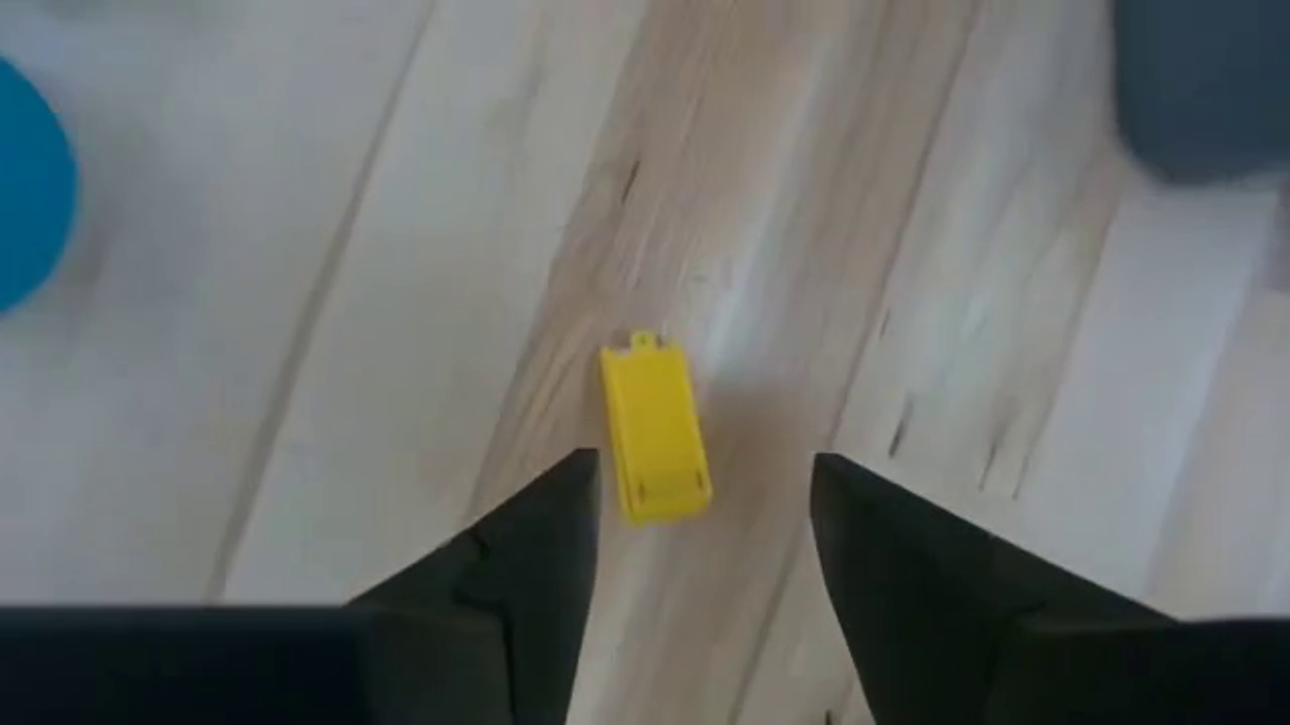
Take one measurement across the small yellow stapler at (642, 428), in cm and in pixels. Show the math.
Actual size ~ 1.8 cm
Endpoints: (610, 433), (697, 420)
Apparent size = sqrt((697 - 610)**2 + (433 - 420)**2) = 88 px
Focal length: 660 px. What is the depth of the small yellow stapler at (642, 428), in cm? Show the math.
Distance from the camera = focal length * actual size / apparent size = 660 * 1.8 / 88 = 13.5 cm
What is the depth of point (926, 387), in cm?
16.3
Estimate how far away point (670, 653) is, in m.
0.156
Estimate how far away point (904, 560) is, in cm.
7.3
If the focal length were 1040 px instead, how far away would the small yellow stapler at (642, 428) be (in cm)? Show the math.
Distance from the camera = focal length * actual size / apparent size = 1040 * 1.8 / 88 = 21.3 cm
